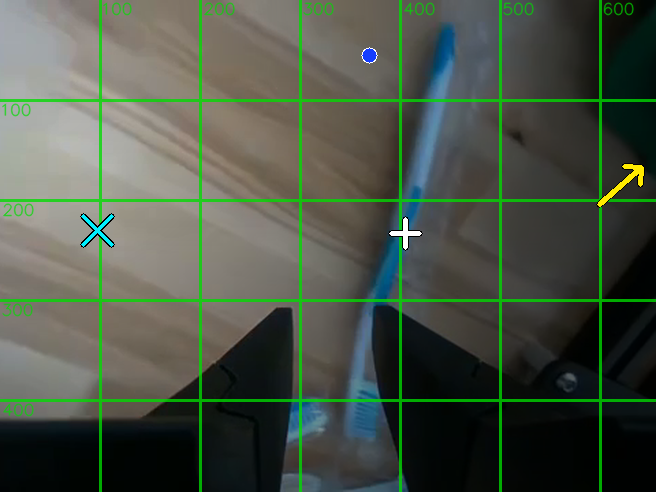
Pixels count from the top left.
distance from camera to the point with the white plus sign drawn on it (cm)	19
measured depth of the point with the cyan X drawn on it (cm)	17
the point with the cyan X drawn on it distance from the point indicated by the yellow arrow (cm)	23
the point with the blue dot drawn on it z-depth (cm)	17
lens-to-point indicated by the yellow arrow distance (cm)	20
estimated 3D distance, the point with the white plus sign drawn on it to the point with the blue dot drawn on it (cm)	7
